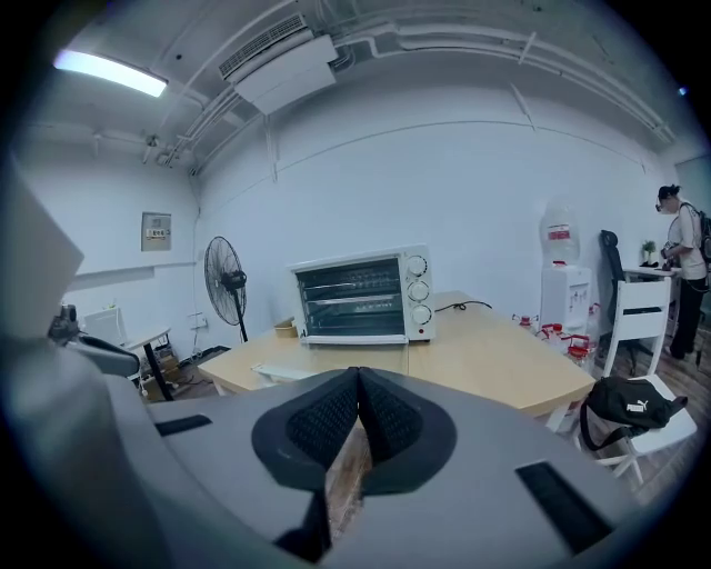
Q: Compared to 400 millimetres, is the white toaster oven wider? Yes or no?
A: no
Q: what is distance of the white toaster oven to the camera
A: about 487 millimetres
